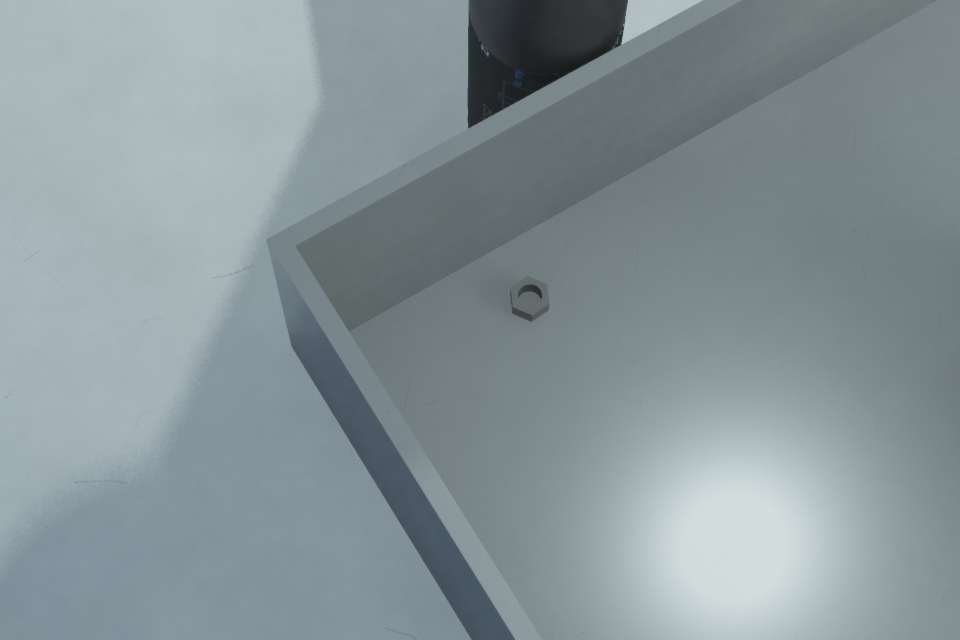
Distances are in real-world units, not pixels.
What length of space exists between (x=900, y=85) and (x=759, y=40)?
0.102 metres

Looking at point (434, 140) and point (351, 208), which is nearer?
point (351, 208)

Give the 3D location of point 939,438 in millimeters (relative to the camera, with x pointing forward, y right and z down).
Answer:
(849, 197, 51)

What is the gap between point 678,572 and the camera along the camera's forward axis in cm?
82.7

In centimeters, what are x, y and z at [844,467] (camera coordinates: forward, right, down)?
(84.4, 15.5, 6.3)

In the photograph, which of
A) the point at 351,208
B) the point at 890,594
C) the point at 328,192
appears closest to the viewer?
the point at 351,208

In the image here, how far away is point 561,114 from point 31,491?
276 millimetres

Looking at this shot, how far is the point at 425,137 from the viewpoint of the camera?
2.953 ft

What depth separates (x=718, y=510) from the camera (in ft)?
2.745

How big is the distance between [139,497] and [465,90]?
237mm

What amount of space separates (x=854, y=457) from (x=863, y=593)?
2.32 inches

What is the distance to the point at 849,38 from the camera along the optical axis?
90.1 cm

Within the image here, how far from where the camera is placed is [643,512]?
836 mm

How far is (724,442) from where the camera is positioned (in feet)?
2.780

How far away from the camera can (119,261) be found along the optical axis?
2.878 feet

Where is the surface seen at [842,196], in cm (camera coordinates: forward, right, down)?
(88.8, 16.2, -5.5)

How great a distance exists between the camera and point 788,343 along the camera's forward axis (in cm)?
86.3

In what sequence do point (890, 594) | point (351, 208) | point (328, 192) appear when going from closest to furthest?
point (351, 208)
point (890, 594)
point (328, 192)

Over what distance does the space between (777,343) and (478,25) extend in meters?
0.197

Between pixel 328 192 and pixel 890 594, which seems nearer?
pixel 890 594

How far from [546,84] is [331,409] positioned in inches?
6.65

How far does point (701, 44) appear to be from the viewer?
806mm
